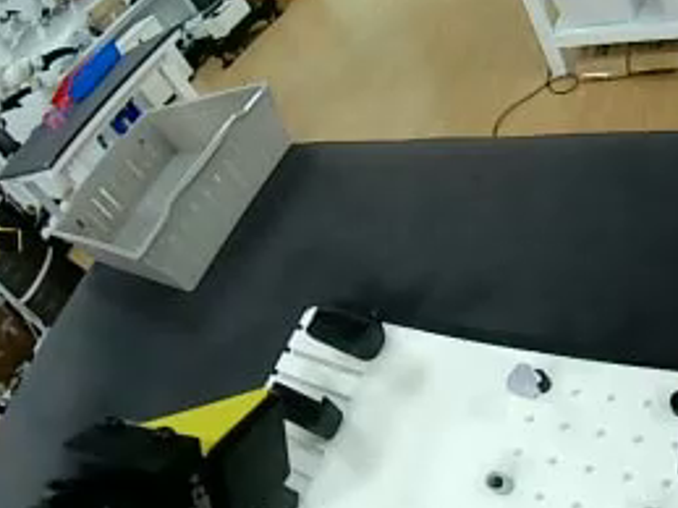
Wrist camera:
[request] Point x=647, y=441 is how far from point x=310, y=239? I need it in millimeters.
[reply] 339 mm
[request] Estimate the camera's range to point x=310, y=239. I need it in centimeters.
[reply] 50.0 cm
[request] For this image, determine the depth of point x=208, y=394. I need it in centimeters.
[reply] 45.2 cm
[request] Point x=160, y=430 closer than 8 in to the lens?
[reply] yes
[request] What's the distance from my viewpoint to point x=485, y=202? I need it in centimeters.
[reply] 40.0 cm
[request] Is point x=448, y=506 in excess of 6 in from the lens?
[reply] yes
